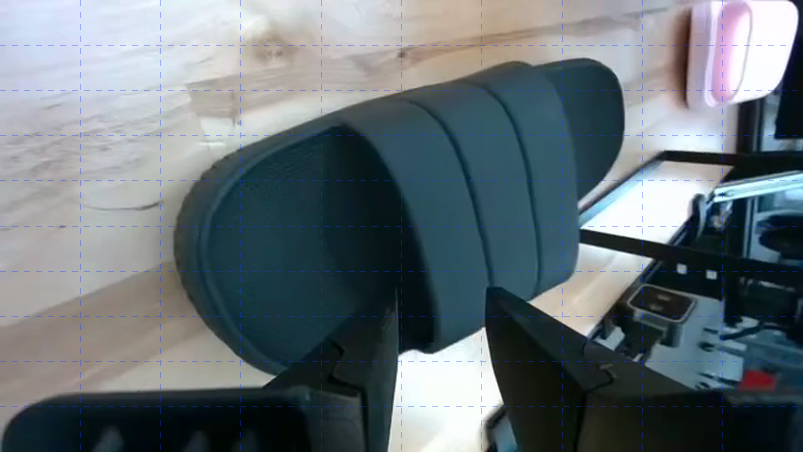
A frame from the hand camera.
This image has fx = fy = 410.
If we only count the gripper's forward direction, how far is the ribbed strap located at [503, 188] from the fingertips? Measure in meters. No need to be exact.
0.03 m

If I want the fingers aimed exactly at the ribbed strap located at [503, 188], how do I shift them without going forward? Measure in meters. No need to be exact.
0.02 m to the right, then 0.02 m up

